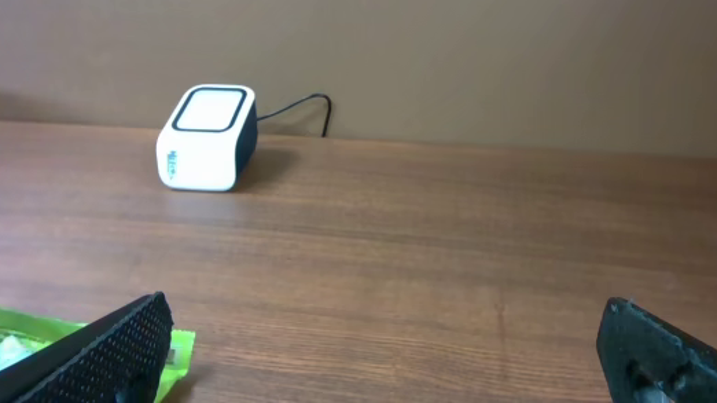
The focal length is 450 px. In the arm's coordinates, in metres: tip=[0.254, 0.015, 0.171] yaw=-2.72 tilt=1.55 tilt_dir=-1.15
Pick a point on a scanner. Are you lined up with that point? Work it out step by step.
Scanner: pixel (206, 138)
Where the gripper would land if lowered vertically: below the image
Error right in the image ≈ -0.191 m
Error up in the image ≈ 0.370 m
Image right, in the arm's axes = (cos(yaw), sin(yaw)) = (cos(-2.72), sin(-2.72)) = (-0.912, -0.409)
Image up, in the arm's axes = (-sin(yaw), cos(yaw)) = (0.409, -0.912)
Move = error right · image right + error up · image up = -0.191 · (-0.912, -0.409) + 0.370 · (0.409, -0.912) = (0.326, -0.259) m
New position = tip + move = (0.254, 0.015) + (0.326, -0.259) = (0.580, -0.244) m
Length of the move = √(0.326² + (-0.259)²) = 0.416 m
Lined up (within 0.02 m)? 0.416 ≥ 0.02, so no
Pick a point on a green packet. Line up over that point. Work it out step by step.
Green packet: pixel (6, 334)
Where the gripper would land if lowered vertically: below the image
Error right in the image ≈ -0.237 m
Error up in the image ≈ 0.131 m
Image right, in the arm's axes = (cos(yaw), sin(yaw)) = (cos(-2.72), sin(-2.72)) = (-0.912, -0.409)
Image up, in the arm's axes = (-sin(yaw), cos(yaw)) = (0.409, -0.912)
Move = error right · image right + error up · image up = -0.237 · (-0.912, -0.409) + 0.131 · (0.409, -0.912) = (0.270, -0.023) m
New position = tip + move = (0.254, 0.015) + (0.270, -0.023) = (0.524, -0.008) m
Length of the move = √(0.270² + (-0.023)²) = 0.271 m
Lined up before moving (within 0.02 m)? 0.271 ≥ 0.02, so no
